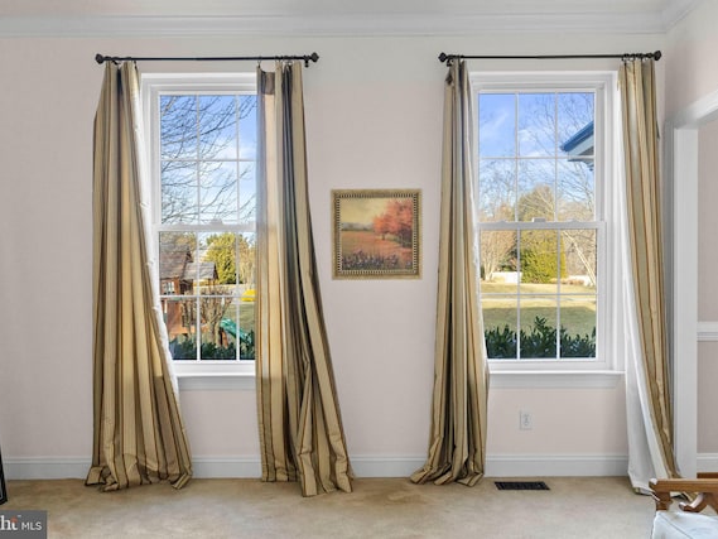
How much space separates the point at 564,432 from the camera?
3684 mm

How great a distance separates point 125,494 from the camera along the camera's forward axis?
134 inches

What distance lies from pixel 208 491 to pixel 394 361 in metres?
1.30

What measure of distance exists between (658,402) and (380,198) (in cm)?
199

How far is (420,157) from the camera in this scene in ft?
12.0

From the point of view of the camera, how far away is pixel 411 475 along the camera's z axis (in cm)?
358

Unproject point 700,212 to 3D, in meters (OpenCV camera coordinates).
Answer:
(2.08, -0.34, 3.64)

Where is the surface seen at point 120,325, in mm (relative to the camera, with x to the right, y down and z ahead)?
(-1392, 324, 3528)

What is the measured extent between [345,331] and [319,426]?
0.58 meters

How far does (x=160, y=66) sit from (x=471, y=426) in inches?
112

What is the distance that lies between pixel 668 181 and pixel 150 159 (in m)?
3.15

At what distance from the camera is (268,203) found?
3547 millimetres

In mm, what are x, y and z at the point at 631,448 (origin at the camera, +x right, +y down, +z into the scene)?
(1588, 1044, 3498)

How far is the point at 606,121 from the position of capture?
12.2 feet

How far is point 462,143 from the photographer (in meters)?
3.52

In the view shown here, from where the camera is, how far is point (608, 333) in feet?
12.3

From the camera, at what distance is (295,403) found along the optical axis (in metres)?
3.50

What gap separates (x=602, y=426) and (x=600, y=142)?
1.76m
